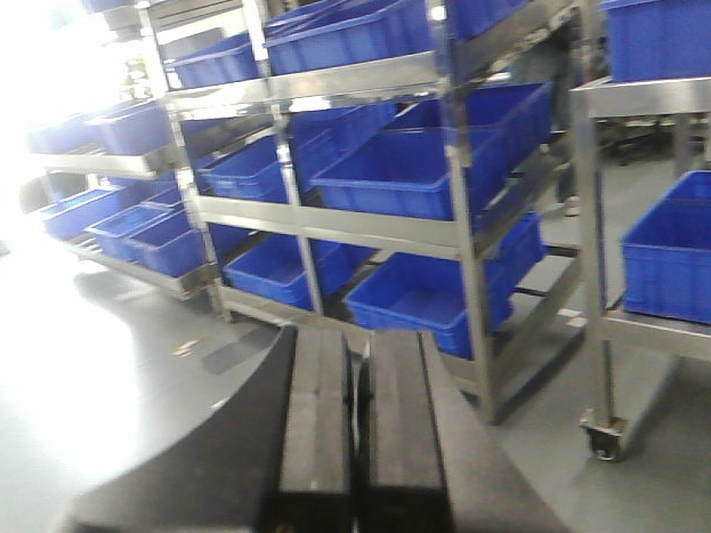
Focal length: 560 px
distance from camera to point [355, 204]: 1616 millimeters
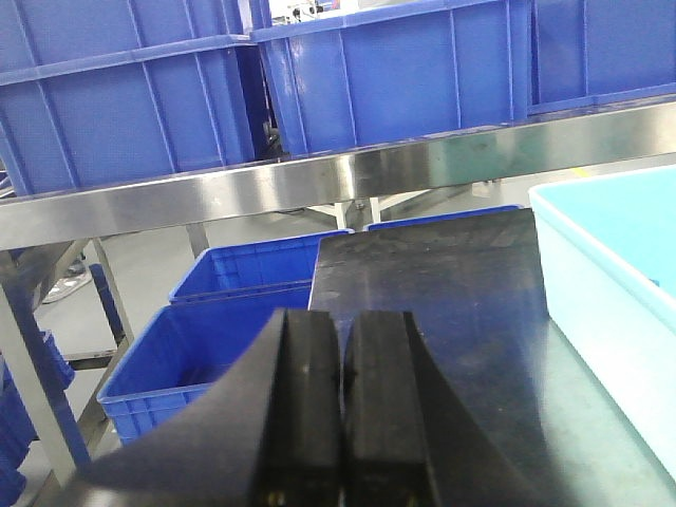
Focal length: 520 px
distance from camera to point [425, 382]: 91 millimeters
